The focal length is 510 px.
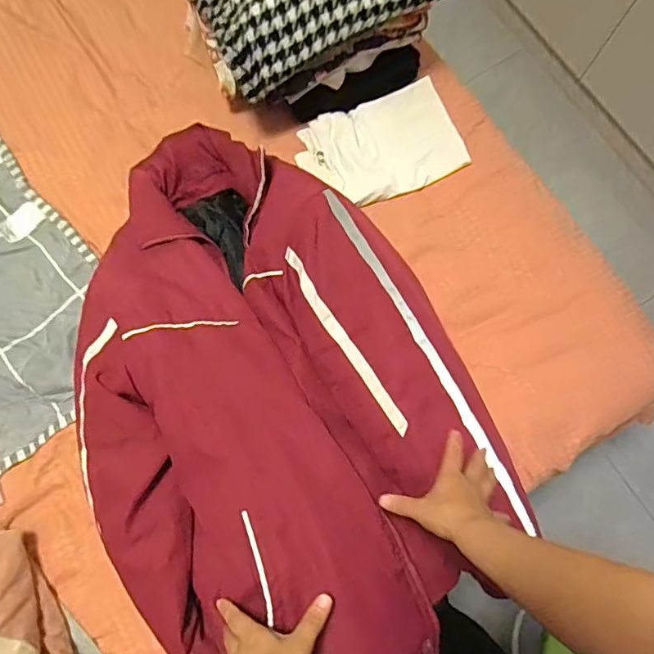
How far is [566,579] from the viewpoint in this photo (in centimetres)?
39.1

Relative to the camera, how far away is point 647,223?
1522 mm

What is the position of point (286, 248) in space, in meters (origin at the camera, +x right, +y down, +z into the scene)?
(-0.057, -0.108, 0.717)

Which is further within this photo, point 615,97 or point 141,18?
point 615,97

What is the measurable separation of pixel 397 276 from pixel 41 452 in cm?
57.3

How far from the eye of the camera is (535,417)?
0.770 meters

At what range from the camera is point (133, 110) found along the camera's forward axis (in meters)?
0.922

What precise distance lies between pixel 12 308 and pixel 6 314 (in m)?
0.013

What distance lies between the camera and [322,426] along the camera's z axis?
63.5cm

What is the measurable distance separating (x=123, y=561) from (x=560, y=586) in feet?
1.589

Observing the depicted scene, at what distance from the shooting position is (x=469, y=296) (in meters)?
0.818

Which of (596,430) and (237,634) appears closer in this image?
(237,634)

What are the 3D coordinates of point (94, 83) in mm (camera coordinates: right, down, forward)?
(-415, -434, 931)

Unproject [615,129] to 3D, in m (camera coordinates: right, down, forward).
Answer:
(0.820, -0.558, 1.489)

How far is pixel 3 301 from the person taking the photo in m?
0.781

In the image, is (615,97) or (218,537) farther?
(615,97)

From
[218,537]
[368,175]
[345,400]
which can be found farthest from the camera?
[368,175]

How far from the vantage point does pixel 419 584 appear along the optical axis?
63.4 cm

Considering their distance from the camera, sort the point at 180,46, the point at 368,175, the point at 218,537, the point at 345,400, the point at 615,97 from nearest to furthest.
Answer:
1. the point at 218,537
2. the point at 345,400
3. the point at 368,175
4. the point at 180,46
5. the point at 615,97

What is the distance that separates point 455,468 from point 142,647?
0.479 m

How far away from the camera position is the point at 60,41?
0.951 meters

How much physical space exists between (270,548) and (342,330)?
0.279 metres

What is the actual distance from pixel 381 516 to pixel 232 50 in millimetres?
670
